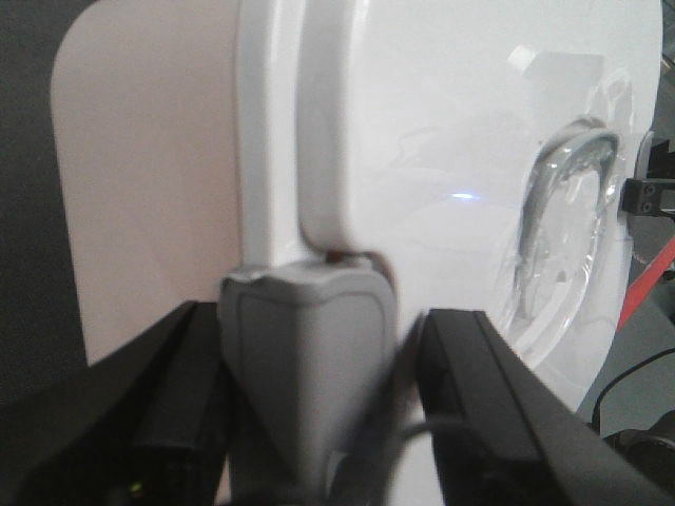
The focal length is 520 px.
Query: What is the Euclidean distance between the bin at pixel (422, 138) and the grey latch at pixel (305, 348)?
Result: 5.1 cm
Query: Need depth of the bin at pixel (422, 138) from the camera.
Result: 10.9 cm
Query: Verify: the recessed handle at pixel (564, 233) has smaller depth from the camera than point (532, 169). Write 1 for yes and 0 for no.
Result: 0
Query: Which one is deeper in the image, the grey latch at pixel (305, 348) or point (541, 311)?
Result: point (541, 311)
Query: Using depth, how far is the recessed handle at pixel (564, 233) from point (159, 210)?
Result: 15.7 cm
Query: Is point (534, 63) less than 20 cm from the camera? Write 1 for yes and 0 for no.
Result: 1
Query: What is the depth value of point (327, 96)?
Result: 8.7 cm
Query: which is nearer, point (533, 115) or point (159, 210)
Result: point (159, 210)
